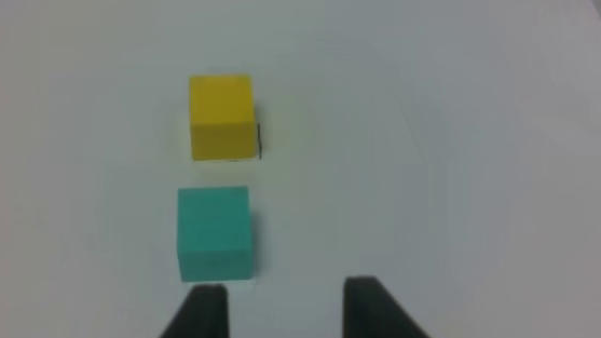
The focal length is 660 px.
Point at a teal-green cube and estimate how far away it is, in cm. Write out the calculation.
Position in the image: (214, 228)
Endpoints: (213, 188), (216, 280)
Size in the image = √((216 − 213)² + (280 − 188)²) = 92 px
Actual size ≈ 5.2 cm
Distance = focal length × actual size / size in the image = 660 × 5.2 / 92 = 37.3 cm
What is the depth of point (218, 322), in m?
0.10
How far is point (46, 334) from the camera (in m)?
0.35
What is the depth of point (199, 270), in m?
0.37
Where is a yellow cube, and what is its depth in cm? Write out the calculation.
Position in the image: (223, 113)
Endpoints: (221, 76), (224, 159)
Size in the image = √((224 − 221)² + (159 − 76)²) = 83 px
Actual size ≈ 5.4 cm
Distance = focal length × actual size / size in the image = 660 × 5.4 / 83 = 42.9 cm
